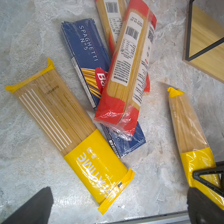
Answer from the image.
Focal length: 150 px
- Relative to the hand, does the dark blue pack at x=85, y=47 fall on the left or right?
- I'm going with left.
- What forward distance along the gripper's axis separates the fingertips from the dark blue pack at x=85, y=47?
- Approx. 23.5 cm.
